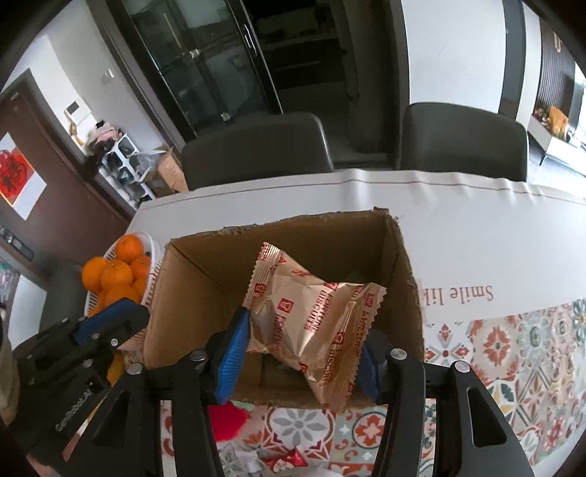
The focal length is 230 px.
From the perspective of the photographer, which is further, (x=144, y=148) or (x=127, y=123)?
(x=144, y=148)

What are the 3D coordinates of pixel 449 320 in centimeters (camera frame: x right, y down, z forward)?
(20.8, 9.2, 24.6)

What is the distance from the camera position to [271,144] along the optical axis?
0.431 m

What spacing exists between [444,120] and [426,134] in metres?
0.060

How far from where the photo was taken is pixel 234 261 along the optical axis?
253 mm

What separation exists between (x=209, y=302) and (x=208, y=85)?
4.539 ft

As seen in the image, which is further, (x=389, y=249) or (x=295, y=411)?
(x=295, y=411)

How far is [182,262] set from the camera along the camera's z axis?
245 mm

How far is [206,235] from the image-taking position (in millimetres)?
215

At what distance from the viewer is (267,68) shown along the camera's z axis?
3.049ft

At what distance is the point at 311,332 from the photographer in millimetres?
96

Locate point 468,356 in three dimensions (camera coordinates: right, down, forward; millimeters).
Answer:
(230, 139, 211)

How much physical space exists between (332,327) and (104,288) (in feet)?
1.343

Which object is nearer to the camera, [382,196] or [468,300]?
[468,300]

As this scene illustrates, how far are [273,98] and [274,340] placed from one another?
4.523 feet

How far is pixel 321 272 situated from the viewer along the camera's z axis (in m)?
0.267

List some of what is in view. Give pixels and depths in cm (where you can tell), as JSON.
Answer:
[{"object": "open brown cardboard box", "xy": [205, 279], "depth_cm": 28.8}, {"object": "crinkled gold foil packet", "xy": [315, 323], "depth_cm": 9.8}, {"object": "patterned tablecloth", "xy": [513, 349]}]

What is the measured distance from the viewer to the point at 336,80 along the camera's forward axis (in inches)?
88.57
